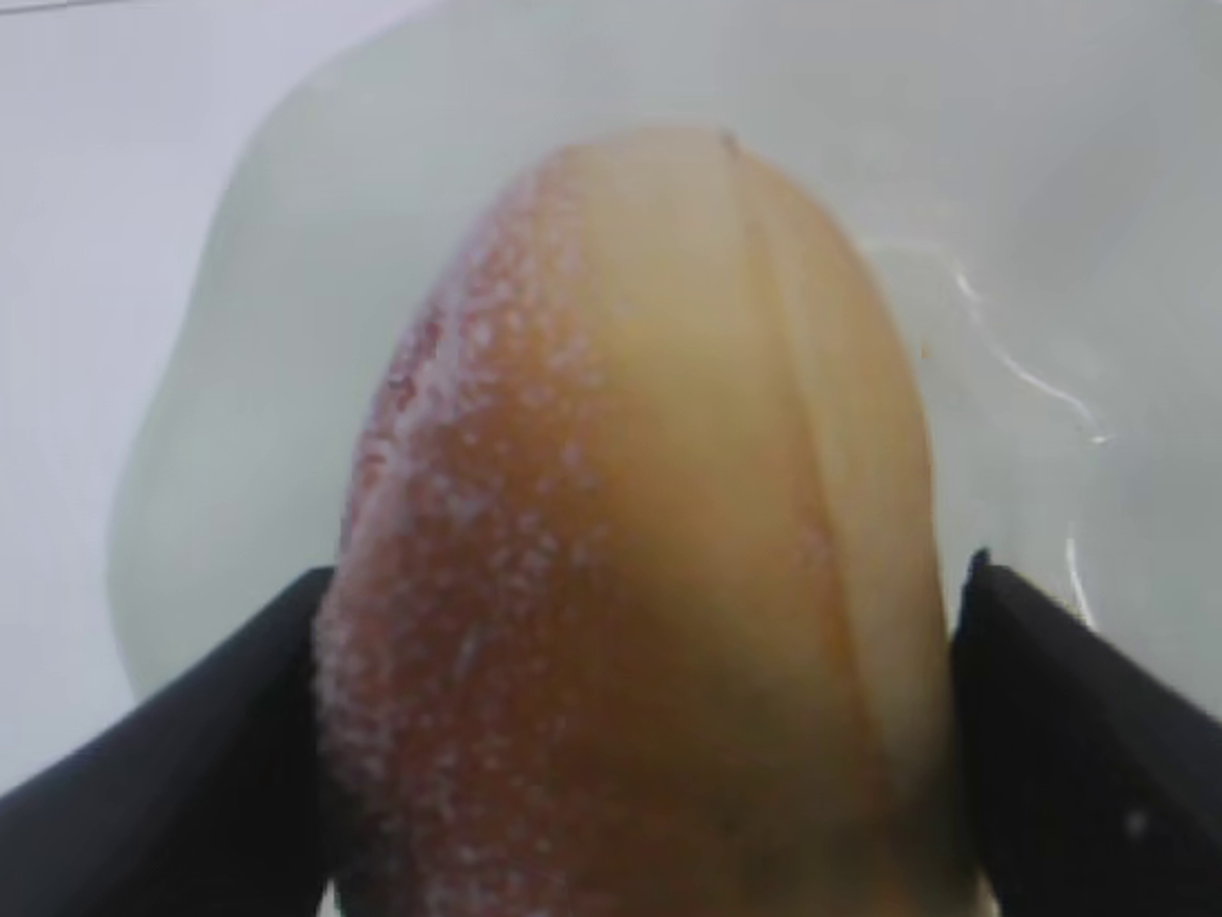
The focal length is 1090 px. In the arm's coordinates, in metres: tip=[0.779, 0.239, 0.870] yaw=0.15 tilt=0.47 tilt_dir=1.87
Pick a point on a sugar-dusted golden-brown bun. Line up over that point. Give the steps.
Sugar-dusted golden-brown bun: at (648, 548)
Spot straight below the gripper: (659, 644)
Error right in the picture: about 0.001 m
Error up in the picture: about 0.013 m
Picture right, in the arm's axes = (cos(yaw), sin(yaw)) = (cos(0.15), sin(0.15)) = (0.989, 0.149)
Picture up, in the arm's axes = (-sin(yaw), cos(yaw)) = (-0.149, 0.989)
Move = error right * picture right + error up * picture up = 0.001 * (0.989, 0.149) + 0.013 * (-0.149, 0.989) = (-0.001, 0.013) m
Target = tip + move = (0.779, 0.239) + (-0.001, 0.013) = (0.778, 0.252) m
Length of the move = sqrt((-0.001)^2 + 0.013^2) = 0.013 m
Lined up already (within 0.02 m)? 0.013 < 0.02, so yes
